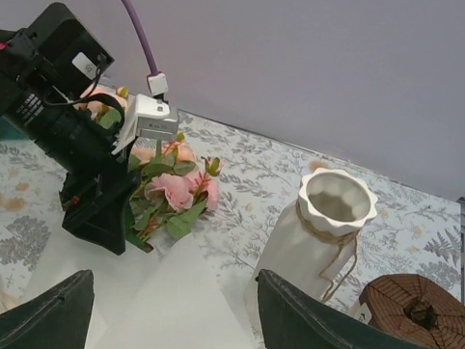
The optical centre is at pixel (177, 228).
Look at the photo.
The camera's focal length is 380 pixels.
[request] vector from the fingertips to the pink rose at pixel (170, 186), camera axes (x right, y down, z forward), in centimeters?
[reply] -1.0, -8.2, 41.1
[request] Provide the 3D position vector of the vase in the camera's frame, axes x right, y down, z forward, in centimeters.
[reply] 12.2, 1.4, 34.5
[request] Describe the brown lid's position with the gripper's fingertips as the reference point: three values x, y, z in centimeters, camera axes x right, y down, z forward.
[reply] 26.3, 7.0, 27.0
